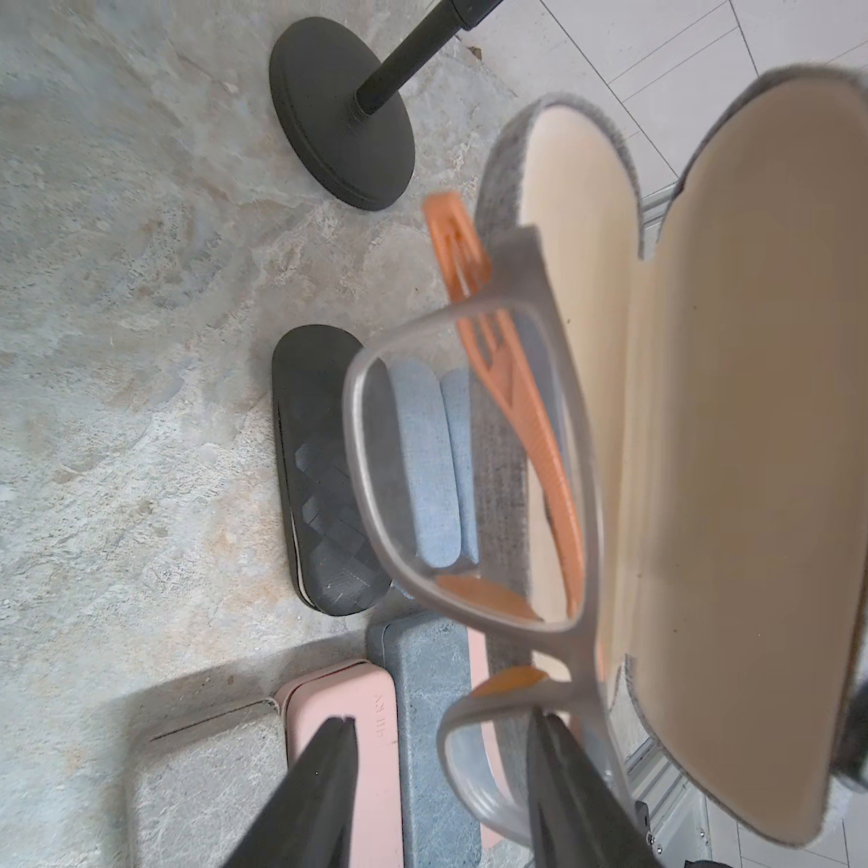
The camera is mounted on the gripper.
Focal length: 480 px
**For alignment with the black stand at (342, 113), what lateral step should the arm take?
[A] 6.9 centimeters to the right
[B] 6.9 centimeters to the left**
B

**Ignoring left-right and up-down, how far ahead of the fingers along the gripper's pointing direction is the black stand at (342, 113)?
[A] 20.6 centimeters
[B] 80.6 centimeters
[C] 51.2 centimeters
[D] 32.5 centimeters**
D

